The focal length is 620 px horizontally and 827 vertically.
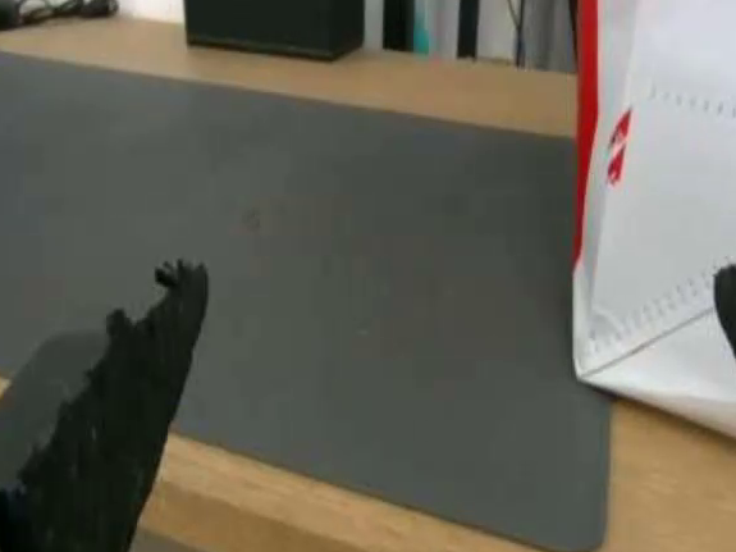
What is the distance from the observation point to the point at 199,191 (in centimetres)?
42.5

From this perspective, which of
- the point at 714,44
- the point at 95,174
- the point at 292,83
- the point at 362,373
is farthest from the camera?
the point at 292,83

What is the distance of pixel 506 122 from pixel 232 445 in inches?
16.23

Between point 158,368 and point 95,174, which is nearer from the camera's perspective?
point 158,368

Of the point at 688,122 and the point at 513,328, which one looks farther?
the point at 513,328

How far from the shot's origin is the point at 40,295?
1.069 feet

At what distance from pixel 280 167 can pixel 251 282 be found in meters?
0.15

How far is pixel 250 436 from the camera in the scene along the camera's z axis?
0.765 ft

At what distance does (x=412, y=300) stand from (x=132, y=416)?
8.62 inches

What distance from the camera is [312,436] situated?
0.23 metres

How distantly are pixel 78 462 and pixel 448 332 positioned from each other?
8.58 inches

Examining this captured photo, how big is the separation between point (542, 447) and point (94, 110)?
49.6cm

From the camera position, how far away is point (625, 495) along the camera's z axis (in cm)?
20.7

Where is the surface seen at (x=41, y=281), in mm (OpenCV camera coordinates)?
(-170, 2, 338)

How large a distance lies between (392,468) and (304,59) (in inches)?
23.83

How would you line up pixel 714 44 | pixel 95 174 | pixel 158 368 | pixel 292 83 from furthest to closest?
pixel 292 83
pixel 95 174
pixel 714 44
pixel 158 368

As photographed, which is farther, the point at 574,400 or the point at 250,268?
the point at 250,268

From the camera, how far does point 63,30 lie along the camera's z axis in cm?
87.2

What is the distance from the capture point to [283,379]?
26.1cm

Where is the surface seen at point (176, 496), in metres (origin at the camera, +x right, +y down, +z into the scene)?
(-0.066, 0.057, 0.219)

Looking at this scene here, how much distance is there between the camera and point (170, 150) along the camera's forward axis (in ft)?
1.62

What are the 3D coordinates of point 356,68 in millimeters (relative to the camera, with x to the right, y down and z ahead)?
(-13, -182, 737)

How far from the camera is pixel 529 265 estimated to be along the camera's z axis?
0.34m
